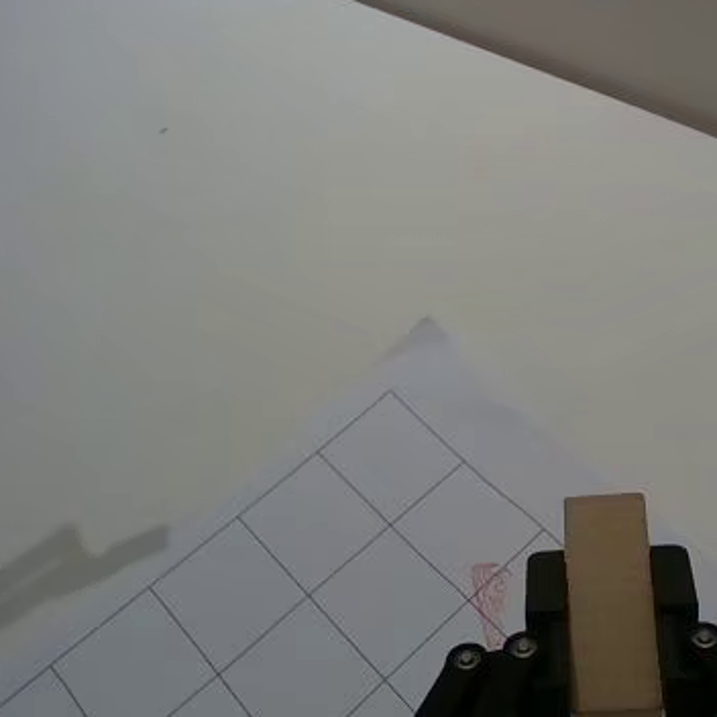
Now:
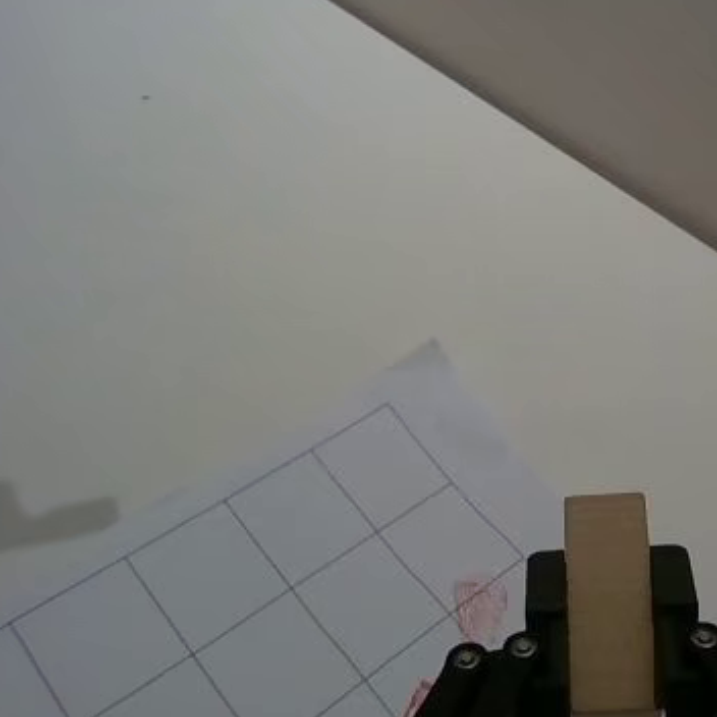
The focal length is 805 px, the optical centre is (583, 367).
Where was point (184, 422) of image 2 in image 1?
[196, 445]
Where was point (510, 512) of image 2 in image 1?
[527, 483]
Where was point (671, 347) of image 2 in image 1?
[691, 274]
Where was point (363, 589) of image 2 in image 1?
[379, 586]
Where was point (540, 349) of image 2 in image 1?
[547, 304]
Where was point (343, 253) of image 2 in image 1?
[335, 245]
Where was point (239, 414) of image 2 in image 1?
[246, 427]
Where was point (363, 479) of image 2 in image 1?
[372, 473]
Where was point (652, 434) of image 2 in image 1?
[677, 374]
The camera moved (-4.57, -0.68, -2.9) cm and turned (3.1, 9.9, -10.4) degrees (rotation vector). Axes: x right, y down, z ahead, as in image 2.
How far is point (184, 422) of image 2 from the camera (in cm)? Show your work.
In image 1: (196, 445)
Lens distortion: small
With the camera's turn undone = (196, 445) rotated by (-3.1, -9.9, 10.4) degrees = (-8, 407)
Disparity in x = -8 - 184 = -192 px
Pixels from centre = -8 - 583 = -591 px
Depth = (focal length × move right - pixels from centre × move ahead) / disparity = (805 × (-4.57) - (-591) × (-2.9)) / (-192) = (-3678.85 - 1713.9) / (-192) = -5392.75 / (-192) = 28.1 cm
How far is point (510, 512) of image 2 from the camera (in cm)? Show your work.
In image 1: (527, 483)
Lens distortion: small
With the camera's turn undone = (527, 483) rotated by (-3.1, -9.9, 10.4) degrees = (358, 506)
Disparity in x = 358 - 510 = -152 px
Pixels from centre = 358 - 583 = -225 px
Depth = (focal length × move right - pixels from centre × move ahead) / disparity = (805 × (-4.57) - (-225) × (-2.9)) / (-152) = (-3678.85 - 652.5) / (-152) = -4331.35 / (-152) = 28.5 cm
